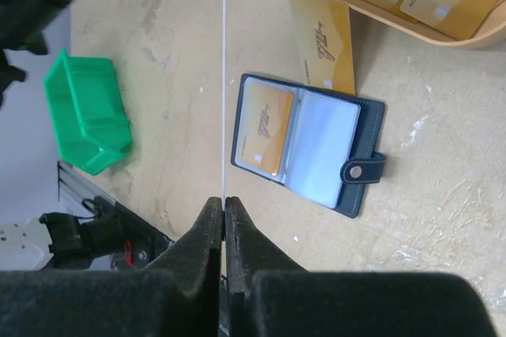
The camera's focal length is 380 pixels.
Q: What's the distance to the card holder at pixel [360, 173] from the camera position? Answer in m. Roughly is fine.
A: 0.29 m
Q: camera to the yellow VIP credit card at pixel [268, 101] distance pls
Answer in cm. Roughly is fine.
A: 37 cm
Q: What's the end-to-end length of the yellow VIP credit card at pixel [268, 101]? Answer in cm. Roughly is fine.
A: 9 cm
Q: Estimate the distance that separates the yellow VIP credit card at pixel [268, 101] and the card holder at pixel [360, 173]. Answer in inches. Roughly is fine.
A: 5 in
